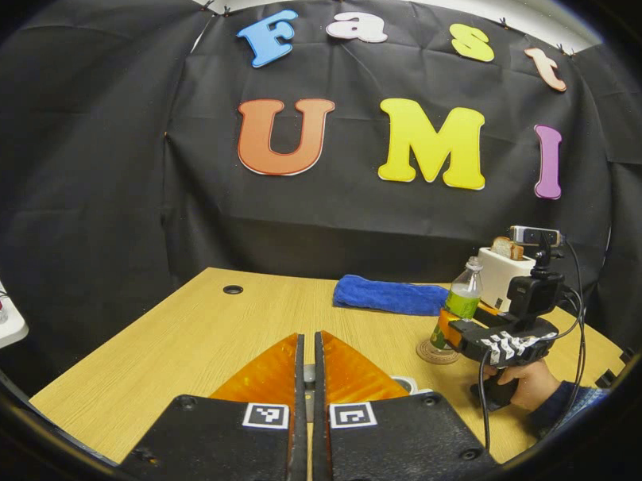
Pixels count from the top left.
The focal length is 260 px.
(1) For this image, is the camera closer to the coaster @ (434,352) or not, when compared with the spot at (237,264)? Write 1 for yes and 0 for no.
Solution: 1
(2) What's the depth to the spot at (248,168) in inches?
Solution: 27.7 in.
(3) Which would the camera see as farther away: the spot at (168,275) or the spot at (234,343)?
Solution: The spot at (168,275).
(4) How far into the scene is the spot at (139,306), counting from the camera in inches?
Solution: 26.2 in.
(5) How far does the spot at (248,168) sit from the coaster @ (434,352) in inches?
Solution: 27.7 in.
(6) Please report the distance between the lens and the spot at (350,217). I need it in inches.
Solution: 26.6 in.
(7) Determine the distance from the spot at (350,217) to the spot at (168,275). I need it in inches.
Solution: 25.5 in.
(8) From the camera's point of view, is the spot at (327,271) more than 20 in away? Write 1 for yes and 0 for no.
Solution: 1
